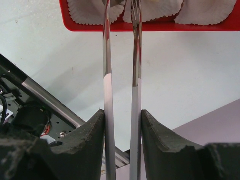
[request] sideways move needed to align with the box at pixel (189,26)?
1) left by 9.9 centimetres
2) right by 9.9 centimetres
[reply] 2) right by 9.9 centimetres
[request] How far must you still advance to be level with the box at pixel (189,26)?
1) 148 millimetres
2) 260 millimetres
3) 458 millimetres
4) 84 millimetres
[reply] 1) 148 millimetres
